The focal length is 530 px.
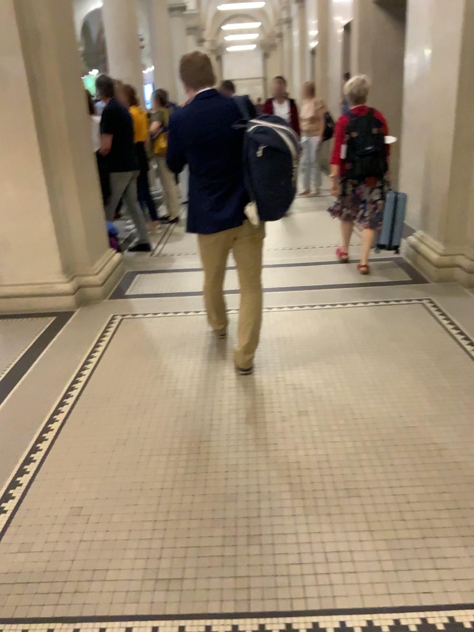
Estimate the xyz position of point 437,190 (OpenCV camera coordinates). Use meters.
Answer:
(1.64, -1.02, 4.32)

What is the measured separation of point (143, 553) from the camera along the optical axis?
185 centimetres

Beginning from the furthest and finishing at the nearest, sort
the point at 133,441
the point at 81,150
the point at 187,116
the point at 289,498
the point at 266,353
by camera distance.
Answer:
1. the point at 81,150
2. the point at 266,353
3. the point at 187,116
4. the point at 133,441
5. the point at 289,498

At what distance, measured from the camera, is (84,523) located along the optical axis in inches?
78.8

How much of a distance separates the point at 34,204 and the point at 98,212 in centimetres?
73

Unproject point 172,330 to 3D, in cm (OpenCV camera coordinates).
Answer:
(-46, 12, 370)

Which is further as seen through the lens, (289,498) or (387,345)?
(387,345)

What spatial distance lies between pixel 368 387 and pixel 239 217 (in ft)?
3.75

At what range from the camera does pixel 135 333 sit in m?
3.69

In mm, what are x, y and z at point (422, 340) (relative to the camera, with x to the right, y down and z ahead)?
(1158, 167, 3307)

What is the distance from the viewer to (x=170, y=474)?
2.24m

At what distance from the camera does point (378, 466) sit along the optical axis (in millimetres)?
2205

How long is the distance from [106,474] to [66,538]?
14.3 inches

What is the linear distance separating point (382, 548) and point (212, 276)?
178cm

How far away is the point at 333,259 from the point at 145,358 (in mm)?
2381

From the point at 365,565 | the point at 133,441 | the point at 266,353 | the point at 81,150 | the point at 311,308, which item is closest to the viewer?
the point at 365,565

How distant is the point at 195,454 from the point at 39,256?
2.53 m

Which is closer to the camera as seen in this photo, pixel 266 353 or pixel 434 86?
pixel 266 353

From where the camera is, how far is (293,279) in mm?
4551

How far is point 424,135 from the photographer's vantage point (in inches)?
173

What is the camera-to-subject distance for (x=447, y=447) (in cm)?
229

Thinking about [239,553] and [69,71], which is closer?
[239,553]

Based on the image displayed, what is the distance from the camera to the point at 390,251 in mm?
4793
